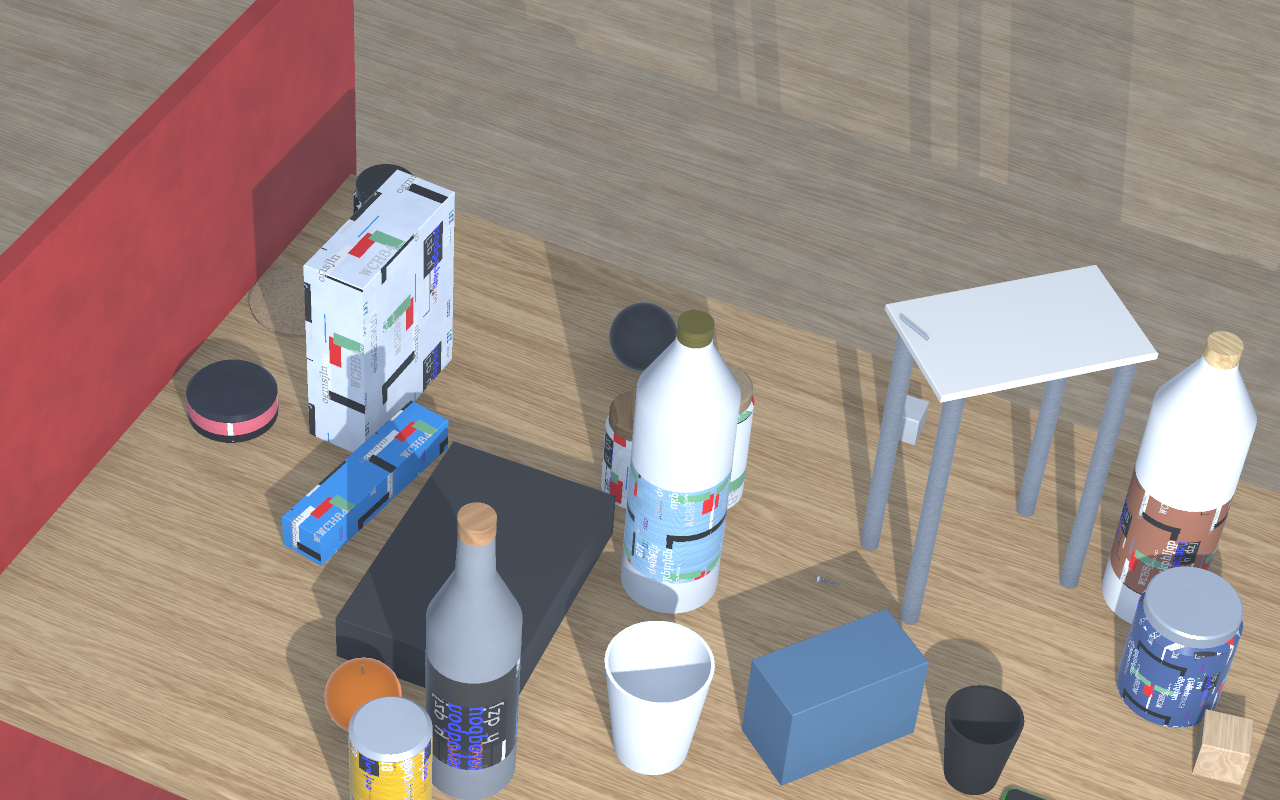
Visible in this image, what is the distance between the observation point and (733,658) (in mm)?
2255

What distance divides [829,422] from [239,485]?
565 mm

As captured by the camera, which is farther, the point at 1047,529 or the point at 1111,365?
the point at 1047,529

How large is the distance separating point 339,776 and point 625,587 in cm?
32.3

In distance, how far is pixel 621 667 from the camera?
2.15 m

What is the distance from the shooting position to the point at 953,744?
2125mm

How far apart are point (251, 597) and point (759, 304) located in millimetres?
1428

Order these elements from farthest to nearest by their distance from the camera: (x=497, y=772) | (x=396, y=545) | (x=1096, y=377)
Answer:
(x=1096, y=377)
(x=396, y=545)
(x=497, y=772)

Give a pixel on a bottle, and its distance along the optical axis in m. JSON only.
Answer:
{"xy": [1183, 474], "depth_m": 2.176}

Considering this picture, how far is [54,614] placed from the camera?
7.357ft

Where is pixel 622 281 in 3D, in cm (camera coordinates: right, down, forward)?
(-1.8, -12.0, 260.5)

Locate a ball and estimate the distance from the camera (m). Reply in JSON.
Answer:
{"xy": [641, 334], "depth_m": 2.464}

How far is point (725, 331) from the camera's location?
2.56m

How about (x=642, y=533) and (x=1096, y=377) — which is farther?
(x=1096, y=377)

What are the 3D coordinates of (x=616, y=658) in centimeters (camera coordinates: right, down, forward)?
(-1.9, 21.4, 213.1)

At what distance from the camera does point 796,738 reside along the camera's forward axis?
6.949ft

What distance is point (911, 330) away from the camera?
2.14 meters

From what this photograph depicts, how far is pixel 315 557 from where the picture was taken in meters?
2.30

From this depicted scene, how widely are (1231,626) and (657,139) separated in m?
1.82
